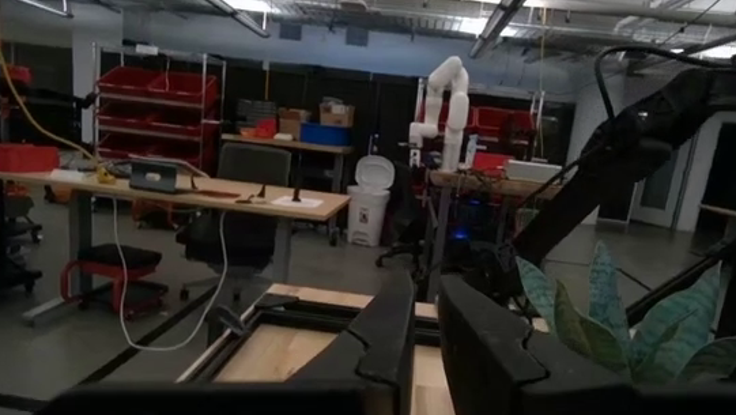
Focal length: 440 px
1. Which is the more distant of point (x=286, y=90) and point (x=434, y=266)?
point (x=286, y=90)
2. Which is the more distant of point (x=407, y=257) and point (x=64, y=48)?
point (x=64, y=48)
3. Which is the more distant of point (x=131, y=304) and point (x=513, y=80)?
point (x=513, y=80)
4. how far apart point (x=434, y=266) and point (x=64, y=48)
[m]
5.03 m
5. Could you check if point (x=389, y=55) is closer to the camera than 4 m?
no
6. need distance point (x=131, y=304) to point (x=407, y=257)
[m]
2.24 m
